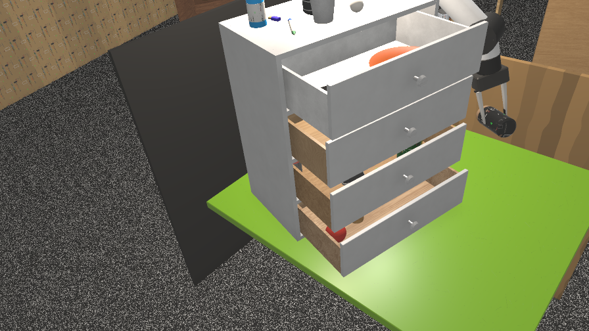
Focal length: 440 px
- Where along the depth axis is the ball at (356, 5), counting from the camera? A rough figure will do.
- 112 centimeters
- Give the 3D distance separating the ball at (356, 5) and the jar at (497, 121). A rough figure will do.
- 63 centimeters
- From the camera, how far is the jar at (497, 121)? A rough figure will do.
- 140 centimeters
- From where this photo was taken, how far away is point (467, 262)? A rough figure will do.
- 123 centimeters
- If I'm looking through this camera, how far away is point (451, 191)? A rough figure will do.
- 132 centimeters
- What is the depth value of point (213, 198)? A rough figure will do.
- 154 centimeters
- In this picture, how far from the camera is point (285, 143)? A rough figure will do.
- 112 centimeters
